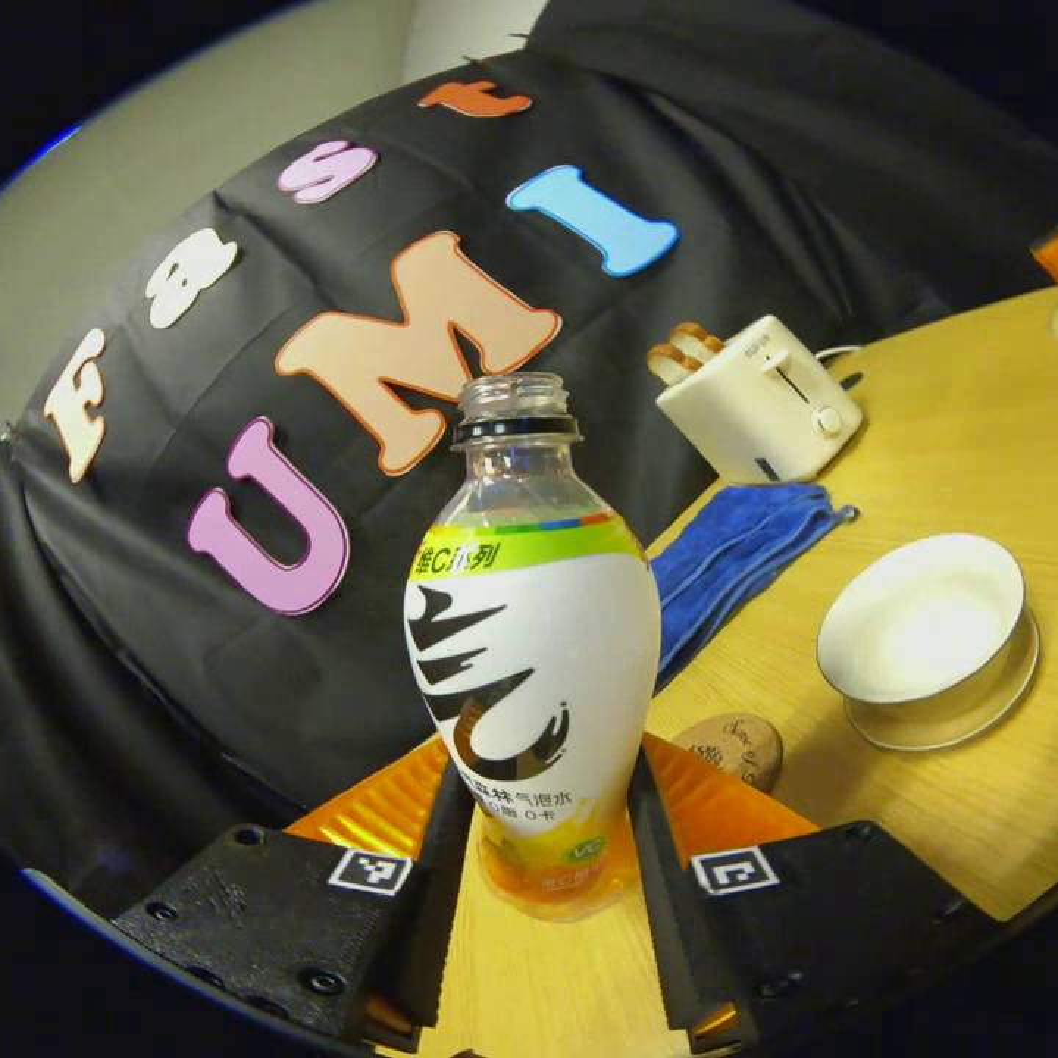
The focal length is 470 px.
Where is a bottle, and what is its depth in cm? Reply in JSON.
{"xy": [529, 592], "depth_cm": 8.5}
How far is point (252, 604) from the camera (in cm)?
62.0
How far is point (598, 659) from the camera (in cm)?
8.8
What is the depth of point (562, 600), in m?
0.09
